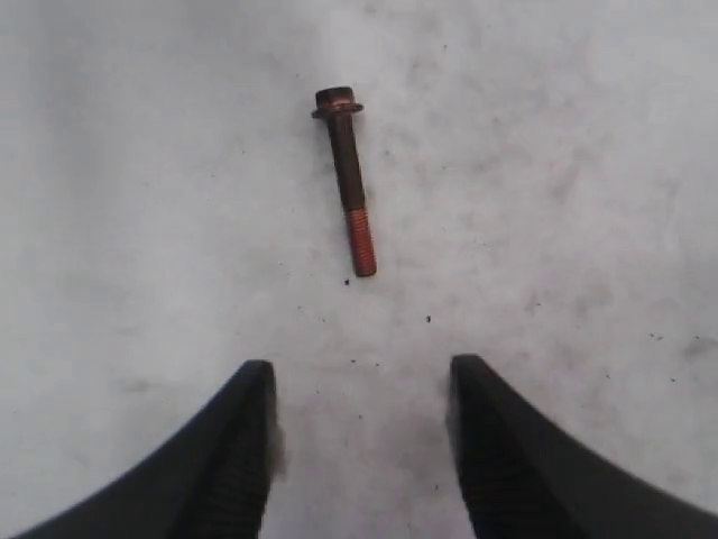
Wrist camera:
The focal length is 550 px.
1. Checking: how far is the spot at (272,316) from my camera right now?
a. 11.6cm
b. 22.3cm
b. 22.3cm
2. Estimate the distance from the camera to the spot at (328,352).
a. 36.3cm
b. 22.7cm
b. 22.7cm
3. Camera distance of the spot at (493,298)?
a. 10.8cm
b. 2.3cm
c. 23.6cm
d. 4.9cm
c. 23.6cm
4. what depth is the spot at (666,427) at
a. 65.7cm
b. 25.0cm
c. 40.5cm
d. 106.5cm
b. 25.0cm
5. Which is the more distant of the spot at (393,307) and the spot at (246,439)?
a. the spot at (246,439)
b. the spot at (393,307)
b. the spot at (393,307)
6. If I'm looking through this camera, how far away is the spot at (333,211)?
a. 22.5cm
b. 7.3cm
c. 12.8cm
a. 22.5cm
